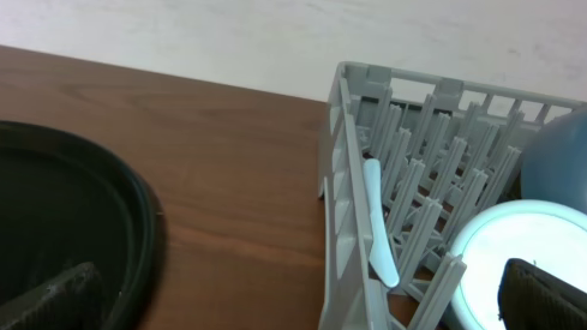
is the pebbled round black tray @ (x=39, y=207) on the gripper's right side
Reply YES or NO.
NO
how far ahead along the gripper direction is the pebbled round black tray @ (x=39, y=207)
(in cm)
20.3
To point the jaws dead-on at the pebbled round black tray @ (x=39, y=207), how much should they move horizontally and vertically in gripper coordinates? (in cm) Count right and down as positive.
[-22.2, 10.6]
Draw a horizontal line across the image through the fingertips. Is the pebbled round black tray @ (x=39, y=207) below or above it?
above
